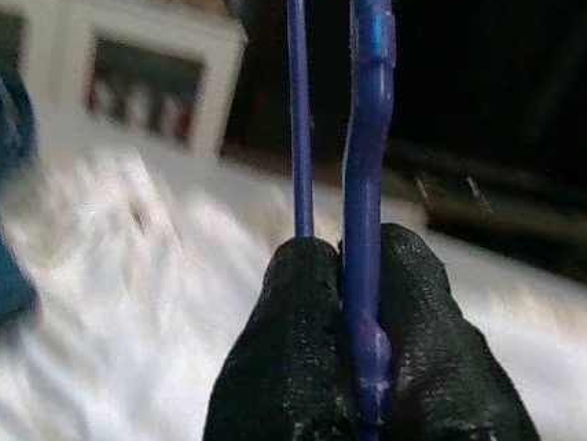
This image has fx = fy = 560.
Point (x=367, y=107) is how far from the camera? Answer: around 7.5 centimetres
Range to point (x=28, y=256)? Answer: around 39.5 centimetres
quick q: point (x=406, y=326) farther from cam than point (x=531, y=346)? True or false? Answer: false
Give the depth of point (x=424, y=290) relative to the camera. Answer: around 7.3 centimetres
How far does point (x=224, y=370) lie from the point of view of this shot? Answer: around 6.8 centimetres
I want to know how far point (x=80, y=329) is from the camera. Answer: around 29.5 centimetres
